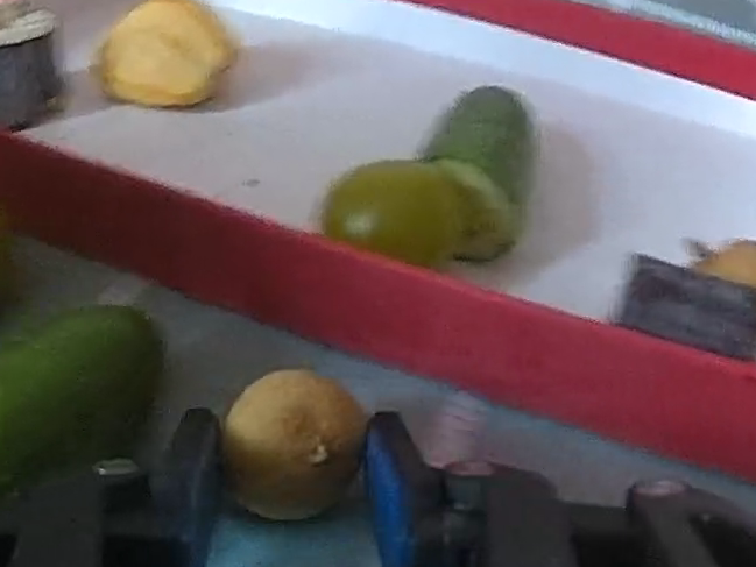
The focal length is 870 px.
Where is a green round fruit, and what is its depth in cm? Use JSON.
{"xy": [400, 210], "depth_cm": 20.5}
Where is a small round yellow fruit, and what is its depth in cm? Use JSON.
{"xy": [296, 425], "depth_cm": 13.2}
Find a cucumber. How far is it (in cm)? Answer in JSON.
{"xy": [63, 398], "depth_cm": 15.2}
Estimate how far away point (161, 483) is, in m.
0.102
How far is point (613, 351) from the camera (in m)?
0.169
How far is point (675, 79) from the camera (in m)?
0.312
